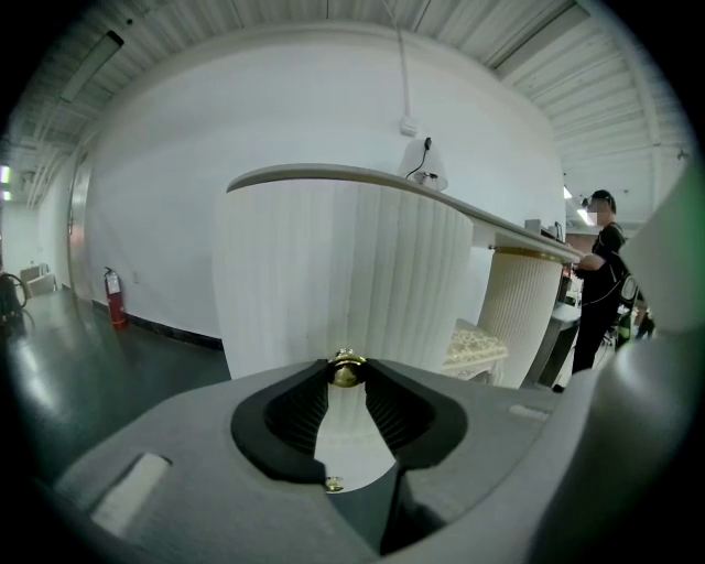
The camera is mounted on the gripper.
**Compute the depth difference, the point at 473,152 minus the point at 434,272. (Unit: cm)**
61.7

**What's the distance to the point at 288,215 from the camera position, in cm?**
10.0

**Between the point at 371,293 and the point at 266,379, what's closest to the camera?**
point at 266,379

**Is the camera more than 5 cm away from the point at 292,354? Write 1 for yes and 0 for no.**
1

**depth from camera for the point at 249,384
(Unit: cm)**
6.6

